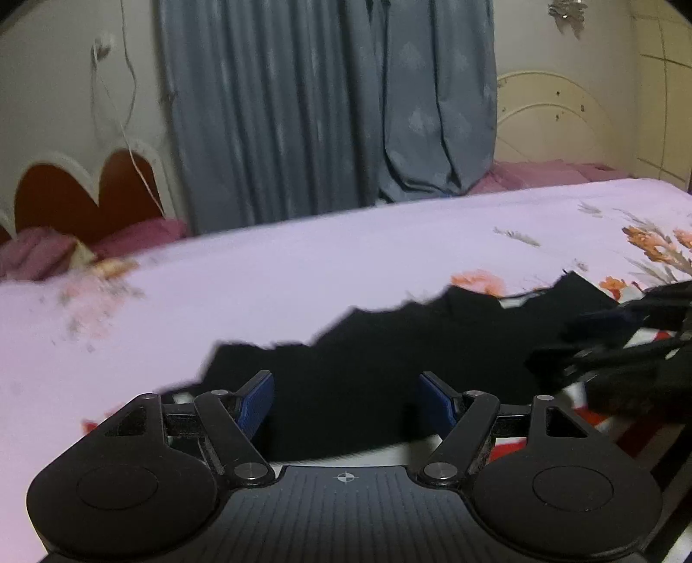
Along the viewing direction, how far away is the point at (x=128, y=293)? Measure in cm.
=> 31.6
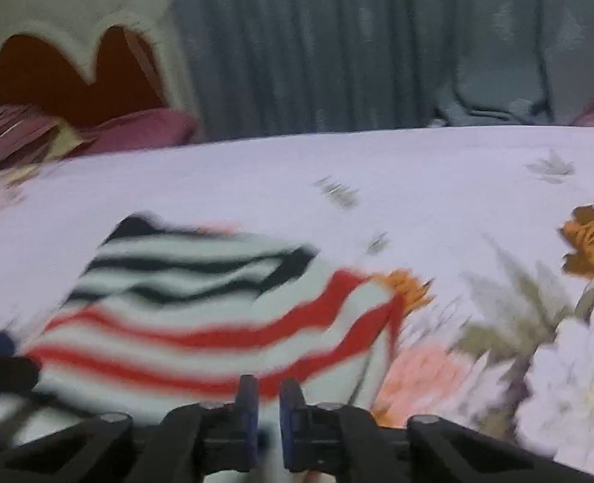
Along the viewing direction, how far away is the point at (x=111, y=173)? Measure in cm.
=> 56.0
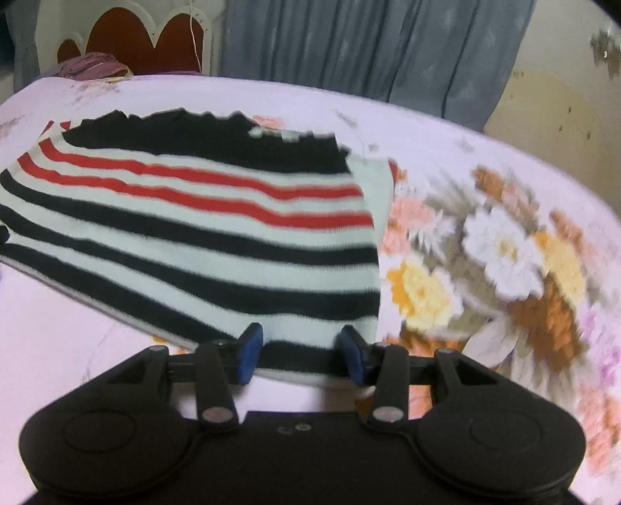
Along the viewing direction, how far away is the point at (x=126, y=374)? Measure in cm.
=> 6.9
